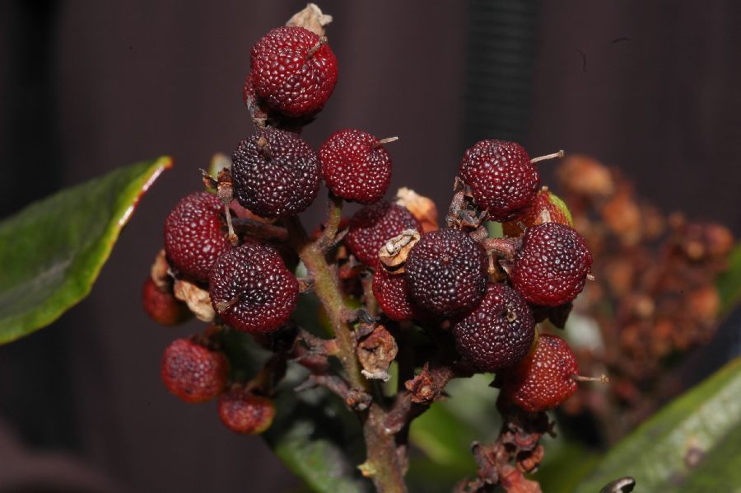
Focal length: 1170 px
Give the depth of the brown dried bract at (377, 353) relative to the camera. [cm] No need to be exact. 12 cm
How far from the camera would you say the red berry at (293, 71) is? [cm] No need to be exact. 11 cm
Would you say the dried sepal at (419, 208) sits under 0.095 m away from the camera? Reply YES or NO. NO
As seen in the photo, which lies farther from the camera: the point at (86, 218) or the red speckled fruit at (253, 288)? The point at (86, 218)
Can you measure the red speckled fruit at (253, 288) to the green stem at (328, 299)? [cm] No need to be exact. 1 cm
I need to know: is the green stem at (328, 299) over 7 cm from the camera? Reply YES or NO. YES
